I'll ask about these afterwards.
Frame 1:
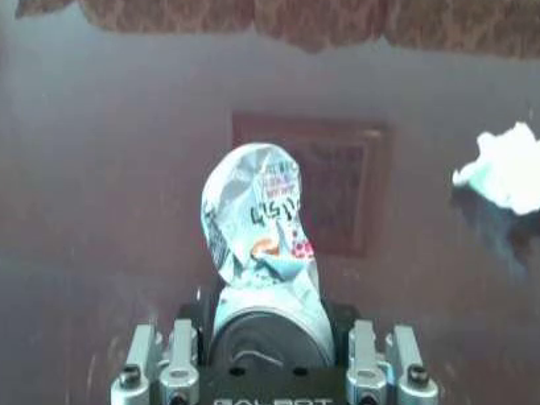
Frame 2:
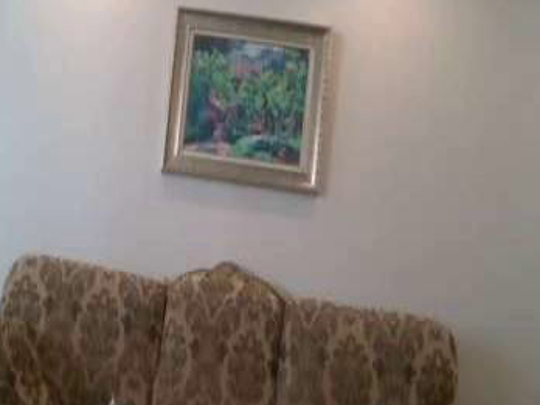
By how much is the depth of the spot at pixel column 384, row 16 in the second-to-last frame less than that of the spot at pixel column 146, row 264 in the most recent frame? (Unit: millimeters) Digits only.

1875

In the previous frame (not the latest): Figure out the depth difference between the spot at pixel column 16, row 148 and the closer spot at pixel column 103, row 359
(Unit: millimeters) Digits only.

135

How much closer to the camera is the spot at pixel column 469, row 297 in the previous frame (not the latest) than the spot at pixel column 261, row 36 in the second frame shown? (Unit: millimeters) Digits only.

2395

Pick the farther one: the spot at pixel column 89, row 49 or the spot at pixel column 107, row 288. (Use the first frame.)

spot at pixel column 89, row 49

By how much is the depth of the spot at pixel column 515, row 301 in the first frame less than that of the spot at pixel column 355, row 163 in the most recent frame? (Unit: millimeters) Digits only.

2364

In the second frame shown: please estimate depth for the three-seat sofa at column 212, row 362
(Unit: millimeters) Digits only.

2146

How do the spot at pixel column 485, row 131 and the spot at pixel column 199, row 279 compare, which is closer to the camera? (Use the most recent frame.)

spot at pixel column 199, row 279

